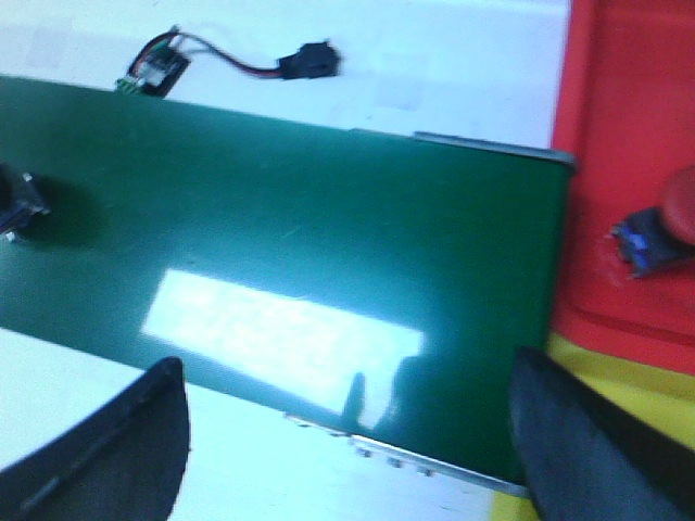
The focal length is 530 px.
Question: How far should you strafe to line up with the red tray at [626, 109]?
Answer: Approximately 165 millimeters to the right.

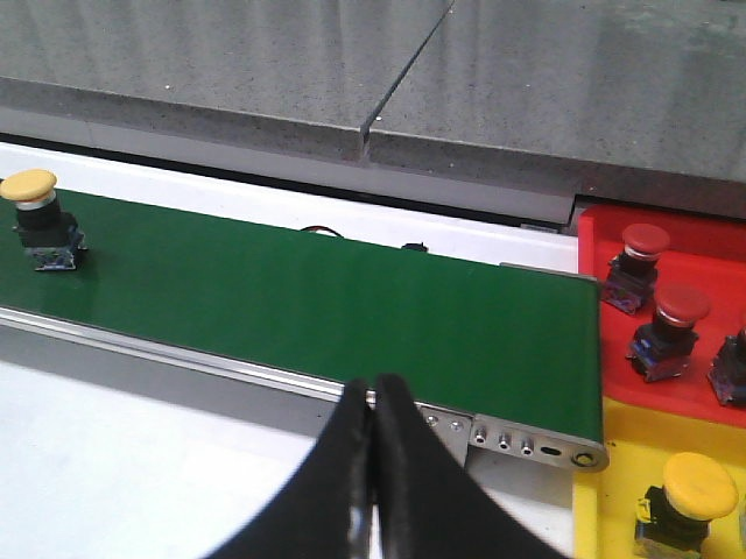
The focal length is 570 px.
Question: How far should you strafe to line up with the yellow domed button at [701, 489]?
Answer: Approximately 174 millimeters to the right.

